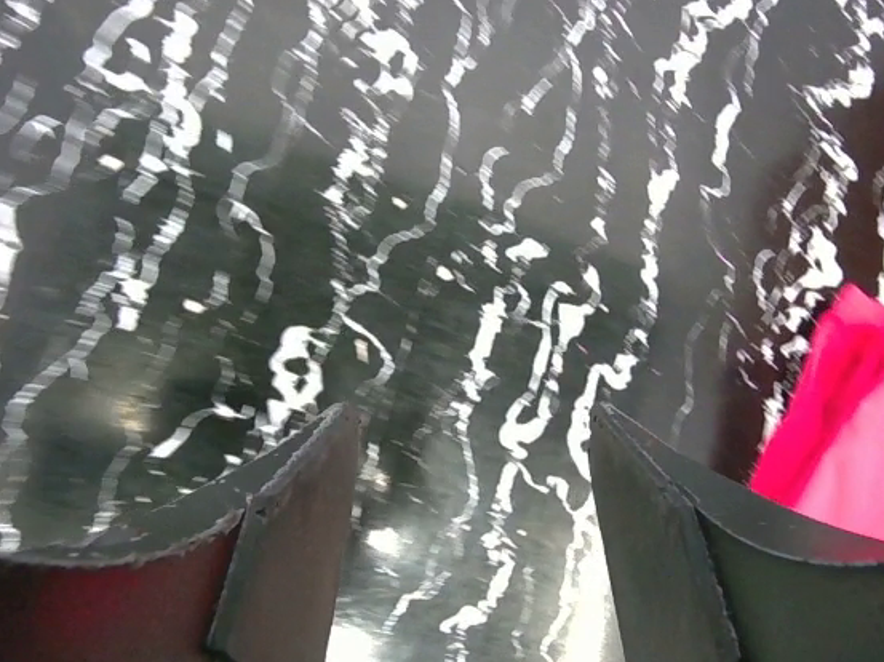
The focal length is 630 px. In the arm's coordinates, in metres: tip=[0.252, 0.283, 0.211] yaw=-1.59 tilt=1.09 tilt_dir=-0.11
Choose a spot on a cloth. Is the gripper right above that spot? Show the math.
Cloth: at (873, 453)
Spot straight below the gripper: (408, 450)
Error right in the picture ≈ 0.250 m
Error up in the picture ≈ -0.004 m
Picture right, in the arm's axes = (cos(yaw), sin(yaw)) = (cos(-1.59), sin(-1.59)) = (-0.019, -1.000)
Picture up, in the arm's axes = (-sin(yaw), cos(yaw)) = (1.000, -0.019)
Move = error right × picture right + error up × picture up = 0.250 × (-0.019, -1.000) + (-0.004) × (1.000, -0.019) = (-0.009, -0.250) m
New position = tip + move = (0.252, 0.283) + (-0.009, -0.250) = (0.243, 0.033) m
Length of the move = √((-0.009)² + (-0.250)²) = 0.250 m
Lined up (within 0.02 m)? 0.250 ≥ 0.02, so no
